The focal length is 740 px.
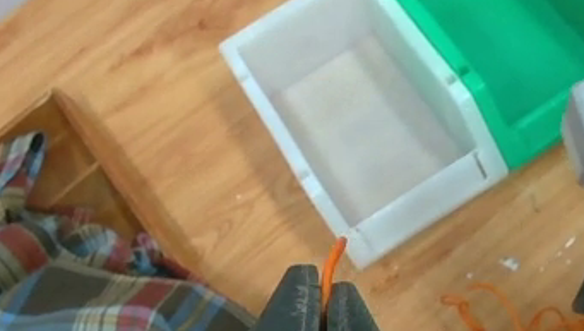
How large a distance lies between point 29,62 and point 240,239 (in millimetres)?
278

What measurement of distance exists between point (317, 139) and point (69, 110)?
19.3cm

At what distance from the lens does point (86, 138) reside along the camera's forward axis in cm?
57.0

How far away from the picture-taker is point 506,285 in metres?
0.488

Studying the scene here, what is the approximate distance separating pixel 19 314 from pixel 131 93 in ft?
0.847

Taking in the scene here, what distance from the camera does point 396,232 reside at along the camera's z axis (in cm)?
48.8

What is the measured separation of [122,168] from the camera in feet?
1.949

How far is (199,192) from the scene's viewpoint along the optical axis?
58.2 cm

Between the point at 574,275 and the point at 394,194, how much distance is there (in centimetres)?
13.6

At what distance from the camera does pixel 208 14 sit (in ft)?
2.130

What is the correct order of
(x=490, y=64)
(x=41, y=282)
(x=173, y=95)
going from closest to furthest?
(x=41, y=282) → (x=490, y=64) → (x=173, y=95)

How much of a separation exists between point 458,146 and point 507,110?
4.5cm

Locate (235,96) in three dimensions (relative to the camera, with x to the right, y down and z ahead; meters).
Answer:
(-0.045, -0.055, 0.608)

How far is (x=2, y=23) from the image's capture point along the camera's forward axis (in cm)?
71.2

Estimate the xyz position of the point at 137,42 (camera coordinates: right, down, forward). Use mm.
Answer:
(-134, -107, 659)

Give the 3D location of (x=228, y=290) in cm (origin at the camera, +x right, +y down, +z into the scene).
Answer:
(-4.6, 9.2, 54.3)

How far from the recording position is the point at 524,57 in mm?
547

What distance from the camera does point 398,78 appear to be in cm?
57.0

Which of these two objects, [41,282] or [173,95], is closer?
[41,282]

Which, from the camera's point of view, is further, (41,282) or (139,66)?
(139,66)

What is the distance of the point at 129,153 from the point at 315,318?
0.518m

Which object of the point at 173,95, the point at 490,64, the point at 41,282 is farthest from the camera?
the point at 173,95

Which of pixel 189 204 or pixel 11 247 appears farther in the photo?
pixel 189 204
